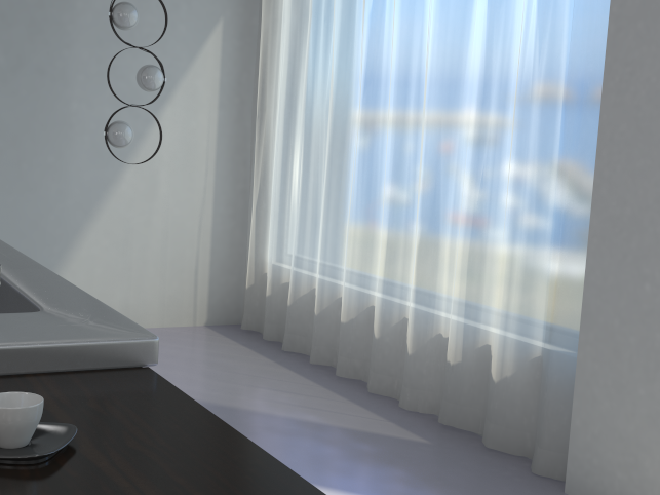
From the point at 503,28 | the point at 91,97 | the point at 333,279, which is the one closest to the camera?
the point at 503,28

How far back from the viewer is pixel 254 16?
20.7 feet

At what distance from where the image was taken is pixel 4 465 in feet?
3.77

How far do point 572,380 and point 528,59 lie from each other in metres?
1.35

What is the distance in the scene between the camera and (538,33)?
12.6ft

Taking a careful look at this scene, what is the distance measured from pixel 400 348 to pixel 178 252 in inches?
82.7

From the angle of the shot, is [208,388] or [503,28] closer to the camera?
[503,28]

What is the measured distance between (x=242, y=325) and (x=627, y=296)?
11.0 ft

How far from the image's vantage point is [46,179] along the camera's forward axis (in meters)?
5.73

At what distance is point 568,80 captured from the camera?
145 inches

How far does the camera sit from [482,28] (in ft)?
13.5

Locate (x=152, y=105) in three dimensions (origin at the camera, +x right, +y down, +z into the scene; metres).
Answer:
(-1.18, -0.95, 6.03)

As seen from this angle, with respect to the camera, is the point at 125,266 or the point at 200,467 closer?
the point at 200,467

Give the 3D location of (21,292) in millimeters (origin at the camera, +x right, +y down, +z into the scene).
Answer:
(-721, 104, 2105)

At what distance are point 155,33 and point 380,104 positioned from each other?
6.16 feet

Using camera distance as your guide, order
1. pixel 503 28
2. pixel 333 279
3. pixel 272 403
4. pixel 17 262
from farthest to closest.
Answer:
pixel 333 279, pixel 272 403, pixel 503 28, pixel 17 262

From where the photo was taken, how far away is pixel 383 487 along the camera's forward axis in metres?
3.54

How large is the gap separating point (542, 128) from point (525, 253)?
0.53m

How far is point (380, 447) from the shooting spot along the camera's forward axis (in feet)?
13.2

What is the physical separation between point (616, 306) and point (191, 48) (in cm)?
371

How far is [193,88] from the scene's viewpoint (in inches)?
242

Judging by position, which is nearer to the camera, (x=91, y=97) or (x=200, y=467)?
(x=200, y=467)

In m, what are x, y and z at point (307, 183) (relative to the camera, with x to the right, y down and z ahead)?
(-0.14, -0.39, 5.56)
